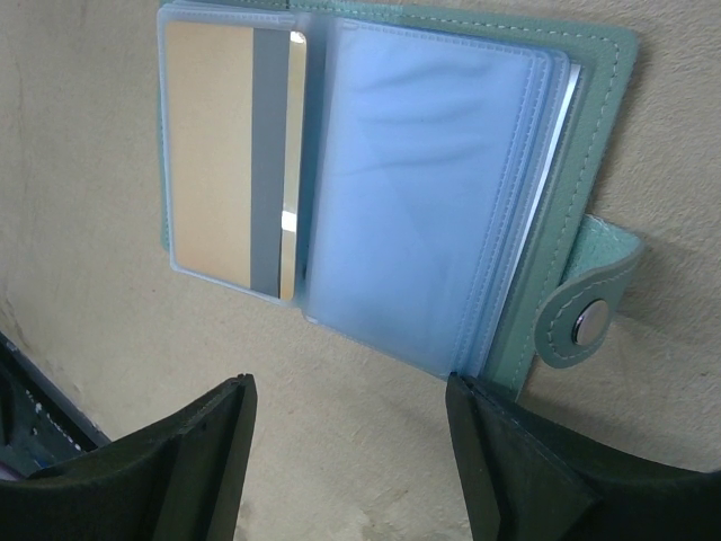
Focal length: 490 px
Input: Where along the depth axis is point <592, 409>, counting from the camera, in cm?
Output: 13.6
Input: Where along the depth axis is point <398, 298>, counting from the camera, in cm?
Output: 15.1
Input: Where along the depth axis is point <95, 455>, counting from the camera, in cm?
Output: 8.6
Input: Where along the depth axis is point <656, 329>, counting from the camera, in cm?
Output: 12.2
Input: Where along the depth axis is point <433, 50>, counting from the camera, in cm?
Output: 12.7
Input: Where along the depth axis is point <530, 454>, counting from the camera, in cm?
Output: 8.4
